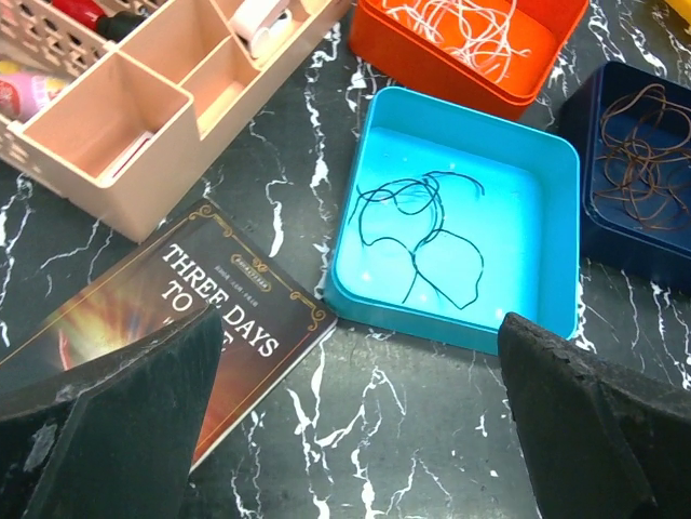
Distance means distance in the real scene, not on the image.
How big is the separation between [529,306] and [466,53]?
0.860 feet

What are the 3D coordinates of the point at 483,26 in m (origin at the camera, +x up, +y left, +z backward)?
(0.246, -0.146, -0.487)

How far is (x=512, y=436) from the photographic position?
355 millimetres

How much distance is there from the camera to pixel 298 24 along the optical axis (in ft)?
1.373

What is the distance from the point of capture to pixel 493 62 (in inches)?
18.76

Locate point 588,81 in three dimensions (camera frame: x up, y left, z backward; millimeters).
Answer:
(171, -235, -438)

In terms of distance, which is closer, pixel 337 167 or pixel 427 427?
pixel 427 427

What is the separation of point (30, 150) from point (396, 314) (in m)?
0.257

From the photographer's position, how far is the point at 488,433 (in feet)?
1.157

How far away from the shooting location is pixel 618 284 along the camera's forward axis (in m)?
0.418

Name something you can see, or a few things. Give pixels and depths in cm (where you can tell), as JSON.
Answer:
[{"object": "black cable", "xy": [415, 252]}, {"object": "book", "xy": [151, 314], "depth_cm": 33.3}]

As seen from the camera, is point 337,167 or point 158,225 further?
point 337,167

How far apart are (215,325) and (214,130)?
0.252 metres

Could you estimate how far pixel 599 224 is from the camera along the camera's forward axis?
0.374 m

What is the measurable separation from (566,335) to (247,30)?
34.2 cm

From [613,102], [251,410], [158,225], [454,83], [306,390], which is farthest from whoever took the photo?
[613,102]

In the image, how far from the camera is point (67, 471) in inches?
2.89

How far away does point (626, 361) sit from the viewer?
15.47 inches
